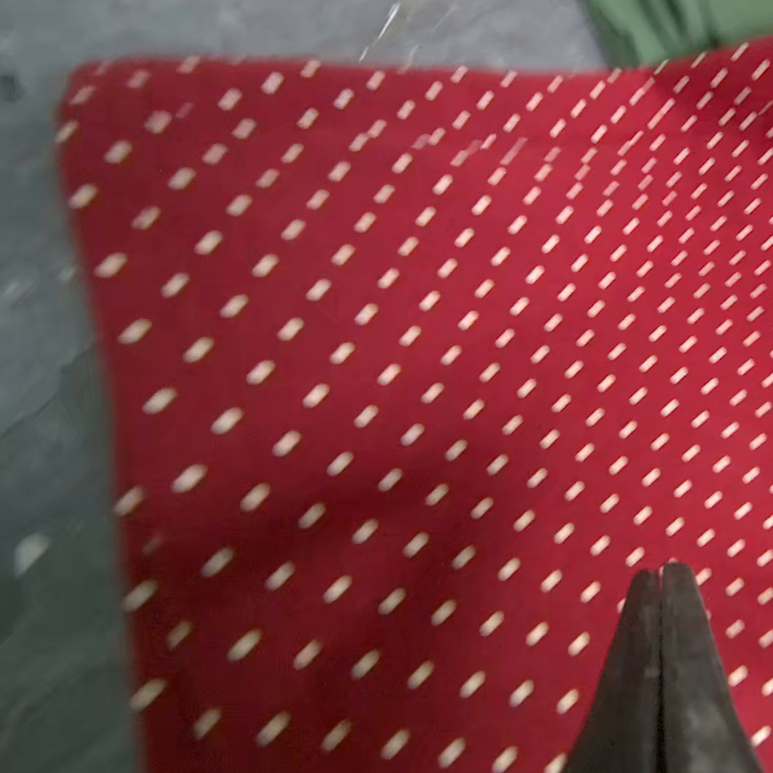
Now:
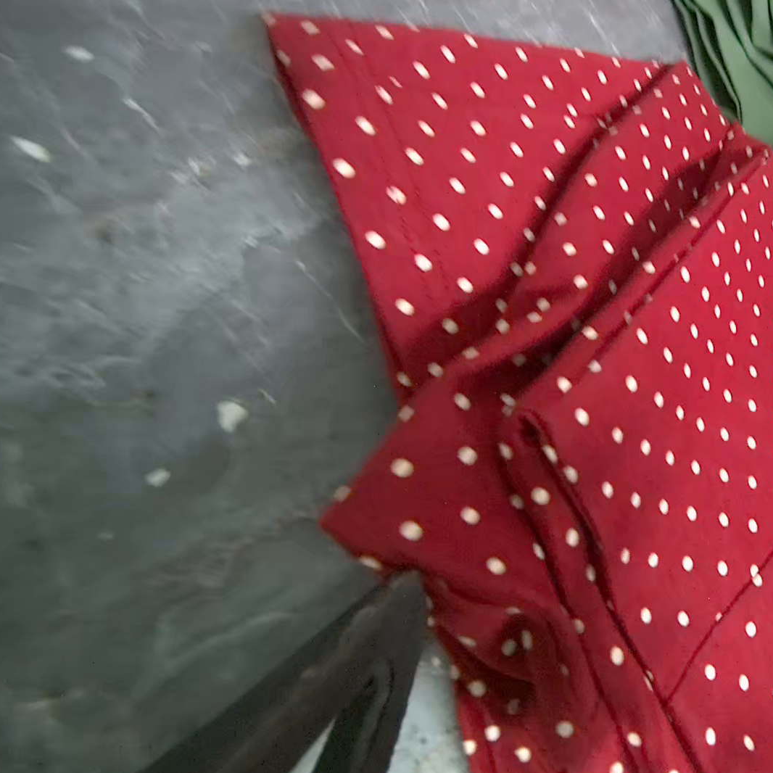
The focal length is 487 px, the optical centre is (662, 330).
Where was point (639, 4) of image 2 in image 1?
[551, 36]
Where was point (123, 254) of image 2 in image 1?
out of view
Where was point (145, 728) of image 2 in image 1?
out of view
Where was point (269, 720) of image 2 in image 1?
on the gripper
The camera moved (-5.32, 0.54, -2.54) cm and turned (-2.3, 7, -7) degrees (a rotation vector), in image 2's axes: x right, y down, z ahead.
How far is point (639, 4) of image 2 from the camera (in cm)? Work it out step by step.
Match in image 1: (551, 36)
Lens distortion: small, but non-square pixels can throw off triangulation
Depth ~ 25.4 cm
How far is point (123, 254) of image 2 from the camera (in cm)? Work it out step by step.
Match in image 1: out of view, so can't triangulate
Depth ~ 11.4 cm
